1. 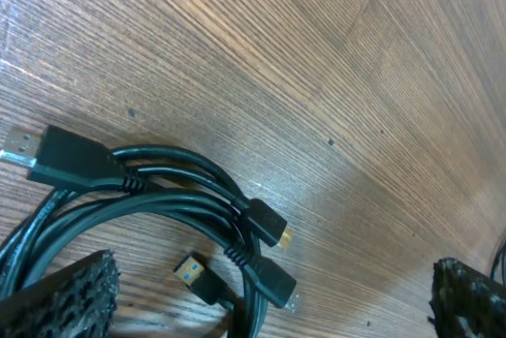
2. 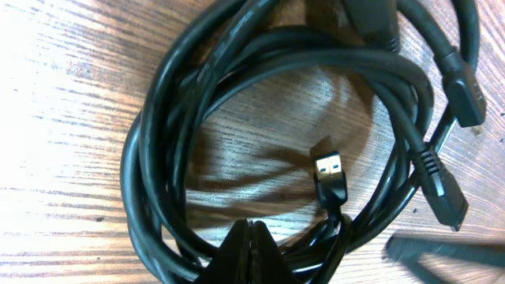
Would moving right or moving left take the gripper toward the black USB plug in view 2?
right
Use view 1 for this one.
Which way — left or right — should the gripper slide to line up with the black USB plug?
left
